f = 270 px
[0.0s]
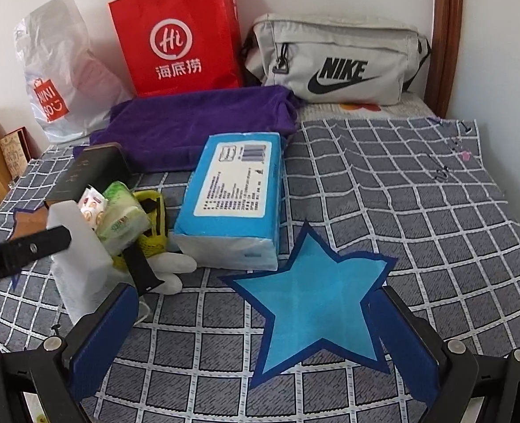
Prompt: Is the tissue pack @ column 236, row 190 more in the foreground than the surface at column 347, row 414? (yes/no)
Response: No

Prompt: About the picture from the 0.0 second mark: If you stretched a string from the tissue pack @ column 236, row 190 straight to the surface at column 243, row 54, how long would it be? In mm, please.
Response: ~403 mm

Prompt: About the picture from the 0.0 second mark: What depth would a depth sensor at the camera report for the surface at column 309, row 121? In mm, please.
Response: ~457 mm

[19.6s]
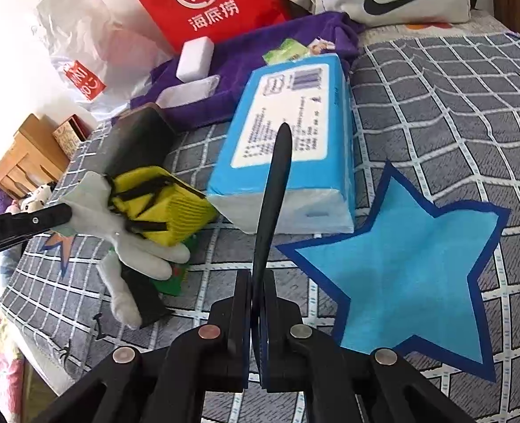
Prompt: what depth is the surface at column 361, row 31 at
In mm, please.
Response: ~342 mm

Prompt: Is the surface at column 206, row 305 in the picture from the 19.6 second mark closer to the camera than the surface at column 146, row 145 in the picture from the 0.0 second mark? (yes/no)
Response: Yes

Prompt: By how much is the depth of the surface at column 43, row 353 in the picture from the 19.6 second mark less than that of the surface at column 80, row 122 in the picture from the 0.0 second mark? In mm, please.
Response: 241 mm

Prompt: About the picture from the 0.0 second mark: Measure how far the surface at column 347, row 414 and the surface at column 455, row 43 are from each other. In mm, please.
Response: ~737 mm

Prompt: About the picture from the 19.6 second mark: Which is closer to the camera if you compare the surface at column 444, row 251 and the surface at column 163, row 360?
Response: The surface at column 163, row 360

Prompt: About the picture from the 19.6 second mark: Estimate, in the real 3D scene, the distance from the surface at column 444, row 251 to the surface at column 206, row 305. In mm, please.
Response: ~171 mm

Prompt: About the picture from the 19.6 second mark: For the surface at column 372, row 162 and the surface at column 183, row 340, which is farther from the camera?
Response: The surface at column 372, row 162

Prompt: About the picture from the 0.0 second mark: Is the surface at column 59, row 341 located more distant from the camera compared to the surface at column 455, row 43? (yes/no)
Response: No

